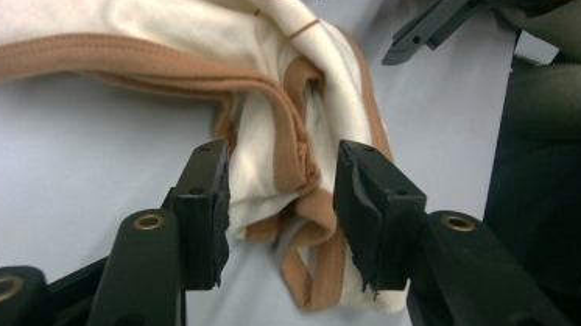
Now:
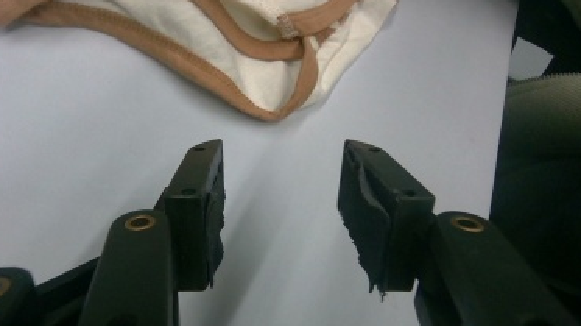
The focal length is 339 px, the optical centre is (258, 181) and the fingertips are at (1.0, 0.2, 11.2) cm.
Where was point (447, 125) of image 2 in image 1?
[448, 119]
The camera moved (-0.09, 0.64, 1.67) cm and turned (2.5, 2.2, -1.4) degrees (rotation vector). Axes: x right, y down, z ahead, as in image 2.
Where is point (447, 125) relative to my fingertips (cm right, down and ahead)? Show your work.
Match in image 1: (448, 119)
Lens distortion: small
Corrected for the turn = (448, 119) rotated by (-2.5, -2.2, 1.4) degrees = (431, 140)
Disparity in x = 431 - 447 = -16 px
Pixels from centre = 431 - 258 = 173 px
Depth = (focal length * move right - pixels from centre * move ahead) / disparity = (339 * (-0.09) - 173 * 1.67) / (-16) = (-30.51 - 288.91) / (-16) = -319.42 / (-16) = 20.0 cm
Right of the camera = (x - centre x) * depth / focal length = (447 - 258) * 20.0 / 339 = 11.2 cm
Down from the camera = (y - centre y) * depth / focal length = (125 - 181) * 20.0 / 339 = -3.3 cm
From the fingertips = (right, down, depth) - fingertips = (11.2, -3.3, 20.0) - (1.0, 0.2, 11.2) = (10.2, -3.5, 8.8) cm
Between the fingers? no
